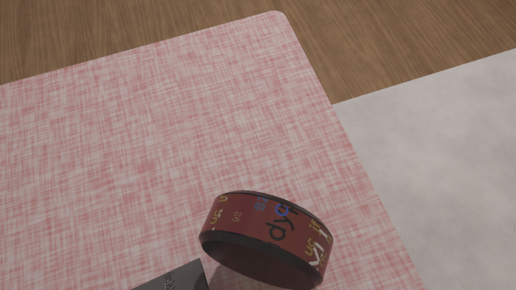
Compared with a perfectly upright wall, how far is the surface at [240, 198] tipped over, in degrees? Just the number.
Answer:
67
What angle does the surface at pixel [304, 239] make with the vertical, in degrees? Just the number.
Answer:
52
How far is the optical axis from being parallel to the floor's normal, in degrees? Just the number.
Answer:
34
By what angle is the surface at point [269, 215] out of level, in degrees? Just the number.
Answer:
6
